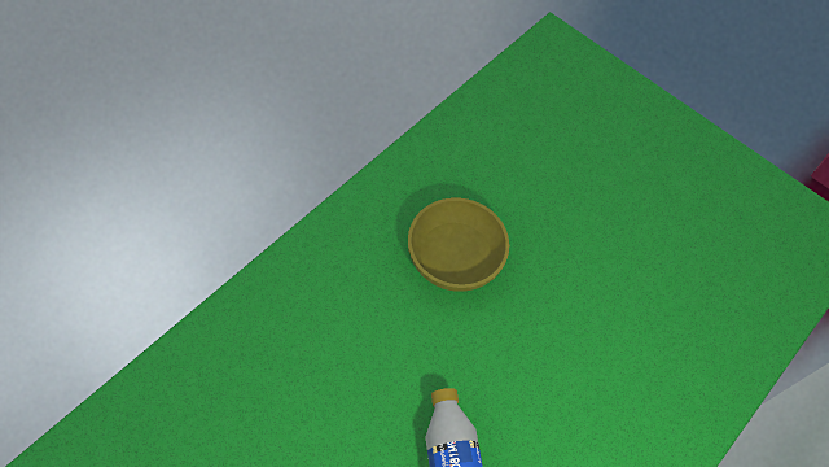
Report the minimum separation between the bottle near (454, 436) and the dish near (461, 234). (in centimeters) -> Approximately 12.7 cm
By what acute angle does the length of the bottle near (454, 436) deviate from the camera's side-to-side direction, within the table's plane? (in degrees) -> Approximately 82°
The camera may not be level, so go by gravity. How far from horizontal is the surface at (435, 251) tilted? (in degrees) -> Approximately 0°
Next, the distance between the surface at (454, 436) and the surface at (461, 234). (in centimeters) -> Approximately 28.6 cm
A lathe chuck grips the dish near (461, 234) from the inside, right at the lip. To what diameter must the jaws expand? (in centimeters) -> Approximately 12.0 cm
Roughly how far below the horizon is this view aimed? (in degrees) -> Approximately 61°
